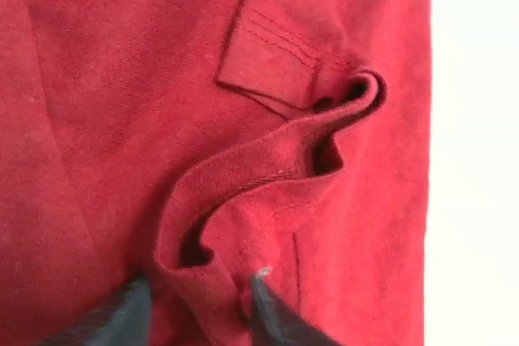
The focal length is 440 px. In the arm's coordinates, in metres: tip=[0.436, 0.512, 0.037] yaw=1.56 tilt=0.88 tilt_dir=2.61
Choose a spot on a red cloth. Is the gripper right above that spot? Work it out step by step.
Red cloth: pixel (69, 132)
Going straight down, the gripper lands at: (197, 286)
Offset right in the image ≈ -0.040 m
Offset up in the image ≈ 0.051 m
Image right, in the arm's axes = (cos(yaw), sin(yaw)) = (cos(1.56), sin(1.56)) = (0.011, 1.000)
Image up, in the arm's axes = (-sin(yaw), cos(yaw)) = (-1.000, 0.011)
Move = offset right * image right + offset up * image up = -0.040 * (0.011, 1.000) + 0.051 * (-1.000, 0.011) = (-0.051, -0.039) m
Target = tip + move = (0.436, 0.512) + (-0.051, -0.039) = (0.385, 0.473) m
Distance to move = sqrt((-0.051)^2 + (-0.039)^2) = 0.064 m
Lined up (within 0.02 m)? 0.064 >= 0.02, so no
